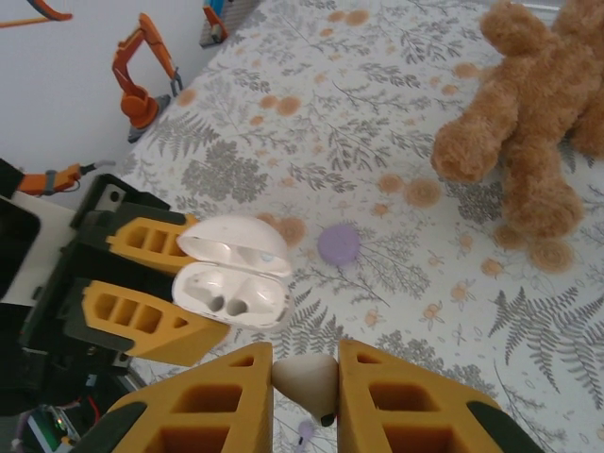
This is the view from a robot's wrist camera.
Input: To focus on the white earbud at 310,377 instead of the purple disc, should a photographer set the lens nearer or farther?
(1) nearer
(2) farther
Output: (1) nearer
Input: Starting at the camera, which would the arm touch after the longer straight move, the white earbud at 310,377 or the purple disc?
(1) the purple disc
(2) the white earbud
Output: (1) the purple disc
